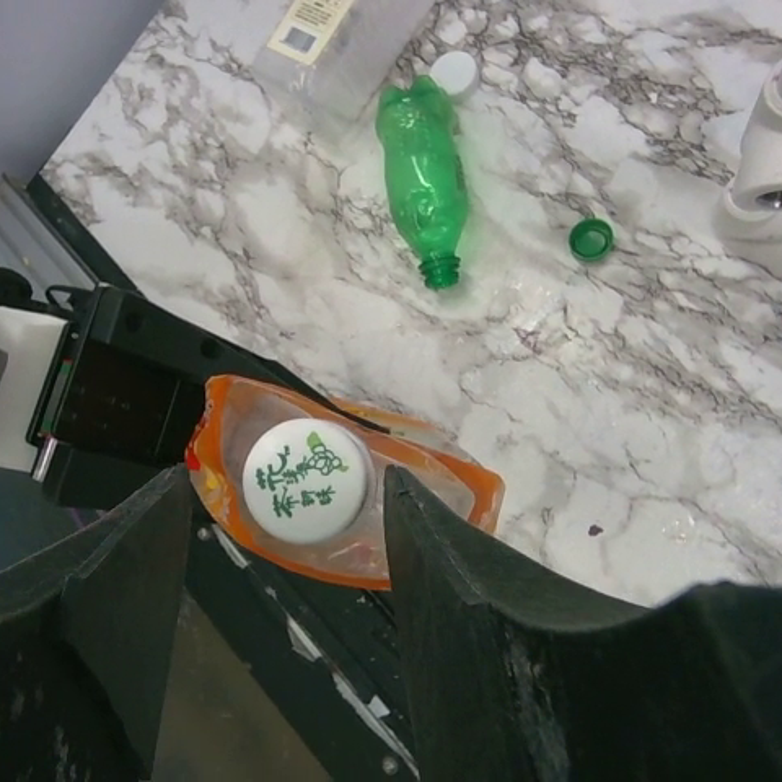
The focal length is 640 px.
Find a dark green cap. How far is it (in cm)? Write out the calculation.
Location: (592, 235)
Endpoints: (591, 219), (591, 261)
Size in pixels = 261 − 219 = 42 px
True size ≈ 3.1 cm
Distance = focal length × true size / size in pixels = 640 × 3.1 / 42 = 47.2 cm
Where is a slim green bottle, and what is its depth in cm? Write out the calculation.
Location: (414, 118)
Endpoints: (409, 88), (443, 288)
Size in pixels = √((443 − 409)² + (288 − 88)²) = 203 px
True size ≈ 15.4 cm
Distance = focal length × true size / size in pixels = 640 × 15.4 / 203 = 48.6 cm
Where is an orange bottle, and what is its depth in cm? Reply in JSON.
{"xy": [289, 473], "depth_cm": 14.8}
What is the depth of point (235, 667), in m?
0.553
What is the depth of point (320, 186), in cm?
57.1
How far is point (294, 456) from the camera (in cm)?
14.7
